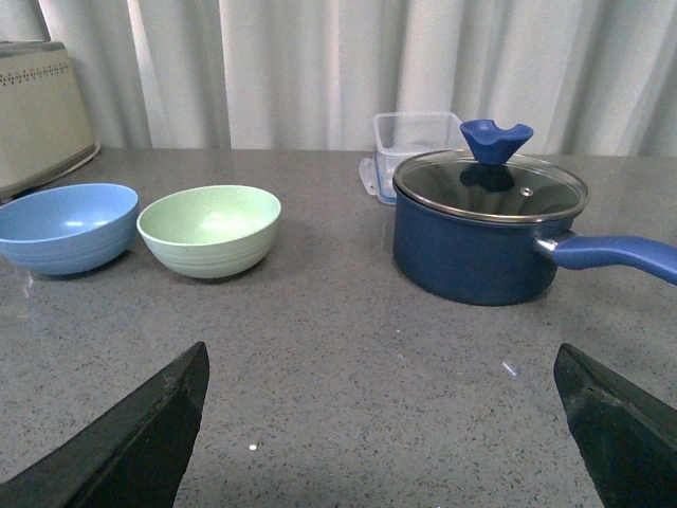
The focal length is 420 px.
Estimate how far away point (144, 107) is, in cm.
75.4
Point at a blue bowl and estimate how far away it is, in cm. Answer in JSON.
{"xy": [65, 227], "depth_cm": 45.4}
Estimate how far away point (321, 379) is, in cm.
29.6
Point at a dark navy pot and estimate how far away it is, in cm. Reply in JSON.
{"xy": [487, 227], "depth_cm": 32.1}
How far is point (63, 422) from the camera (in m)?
0.266
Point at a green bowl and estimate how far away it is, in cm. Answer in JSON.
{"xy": [211, 228], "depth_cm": 46.1}
